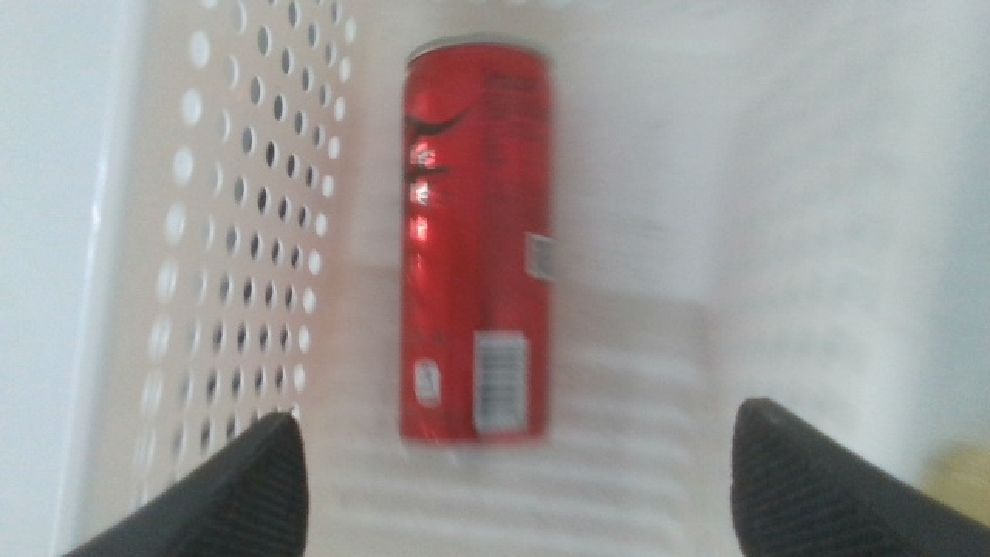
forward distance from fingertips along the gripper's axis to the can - 123mm
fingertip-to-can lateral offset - left by 10mm
